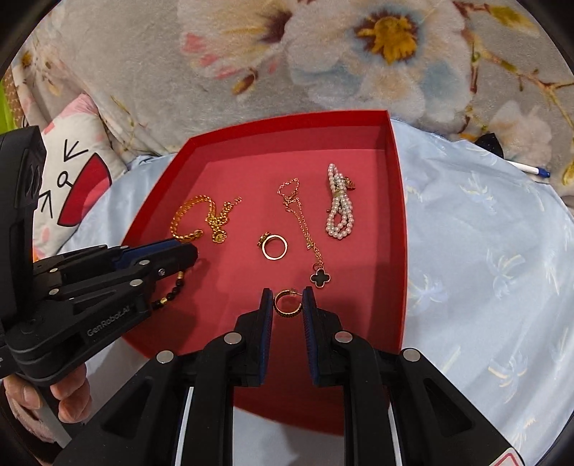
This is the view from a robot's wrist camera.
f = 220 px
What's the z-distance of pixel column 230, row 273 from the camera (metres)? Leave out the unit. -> 0.184
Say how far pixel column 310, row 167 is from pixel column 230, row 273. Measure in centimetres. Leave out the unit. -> 13.1
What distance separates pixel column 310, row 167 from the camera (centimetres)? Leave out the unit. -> 22.0
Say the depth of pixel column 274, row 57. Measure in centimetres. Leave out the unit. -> 20.3
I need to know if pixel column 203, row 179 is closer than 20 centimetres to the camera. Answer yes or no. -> no
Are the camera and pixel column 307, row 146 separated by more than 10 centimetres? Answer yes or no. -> yes
